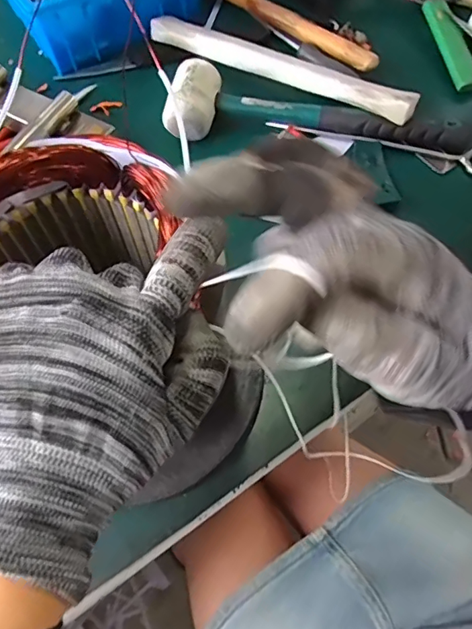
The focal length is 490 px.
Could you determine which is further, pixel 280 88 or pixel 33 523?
pixel 280 88

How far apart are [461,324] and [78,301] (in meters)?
0.136

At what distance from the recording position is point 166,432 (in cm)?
18.7

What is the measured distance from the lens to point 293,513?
0.570 meters

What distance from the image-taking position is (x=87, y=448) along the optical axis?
17.5cm

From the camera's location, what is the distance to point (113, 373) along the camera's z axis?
175 mm

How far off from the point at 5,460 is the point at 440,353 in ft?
0.510

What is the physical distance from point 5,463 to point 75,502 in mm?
28

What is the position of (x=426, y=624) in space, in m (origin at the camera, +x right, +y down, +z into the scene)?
(0.158, 0.258, 0.419)

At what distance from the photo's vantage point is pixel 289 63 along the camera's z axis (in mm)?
475

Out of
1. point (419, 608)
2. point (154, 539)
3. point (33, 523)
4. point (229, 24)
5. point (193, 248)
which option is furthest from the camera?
point (229, 24)

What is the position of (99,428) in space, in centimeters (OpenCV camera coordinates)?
(-4.9, 4.1, 17.6)

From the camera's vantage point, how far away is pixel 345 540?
485mm

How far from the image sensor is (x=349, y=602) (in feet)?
1.414

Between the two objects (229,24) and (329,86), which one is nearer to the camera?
(329,86)

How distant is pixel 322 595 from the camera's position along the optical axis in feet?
1.446

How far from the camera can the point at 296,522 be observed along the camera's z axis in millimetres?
567

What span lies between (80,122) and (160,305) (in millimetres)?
339

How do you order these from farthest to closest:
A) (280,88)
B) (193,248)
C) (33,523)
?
1. (280,88)
2. (193,248)
3. (33,523)

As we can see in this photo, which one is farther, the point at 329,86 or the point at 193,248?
the point at 329,86

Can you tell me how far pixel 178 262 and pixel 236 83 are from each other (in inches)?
15.30

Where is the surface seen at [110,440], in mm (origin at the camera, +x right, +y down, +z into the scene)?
(-46, 45, 177)

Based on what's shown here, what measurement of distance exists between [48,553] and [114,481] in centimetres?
3.1
